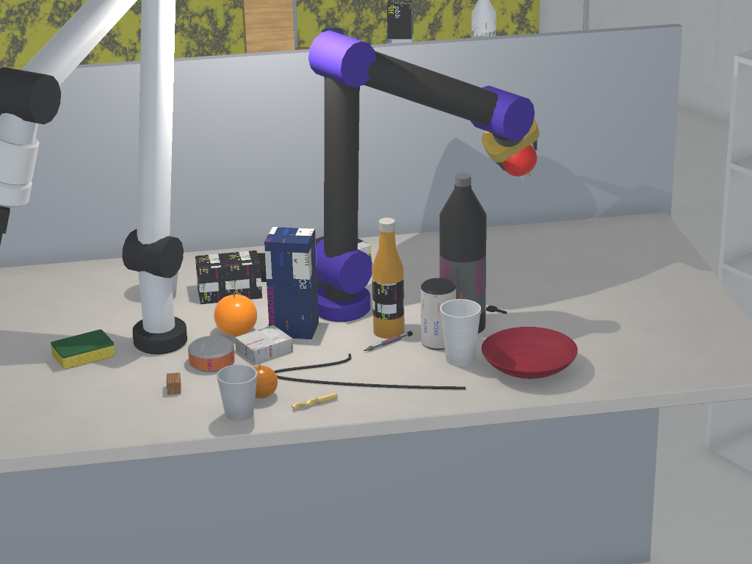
Between the bottle located at (388,284) and the sponge located at (82,349), the physically larger object is the bottle.
A gripper closing on the box located at (292,280) needs an opening of about 9 centimetres.
The longest measurement of the box located at (292,280) is around 21 centimetres.
The bottle located at (388,284) measures 6 centimetres across.
